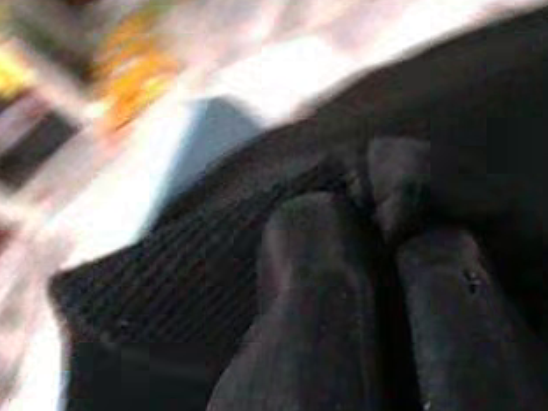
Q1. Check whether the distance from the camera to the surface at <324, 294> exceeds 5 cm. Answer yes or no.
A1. Yes.

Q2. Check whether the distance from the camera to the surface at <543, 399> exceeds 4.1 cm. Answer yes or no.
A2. Yes.

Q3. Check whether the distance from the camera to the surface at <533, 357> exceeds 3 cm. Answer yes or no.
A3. Yes.

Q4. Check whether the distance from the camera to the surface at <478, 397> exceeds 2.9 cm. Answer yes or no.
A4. Yes.

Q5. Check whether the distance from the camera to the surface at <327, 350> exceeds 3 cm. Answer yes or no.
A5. Yes.

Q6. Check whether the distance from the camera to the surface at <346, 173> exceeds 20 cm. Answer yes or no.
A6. No.

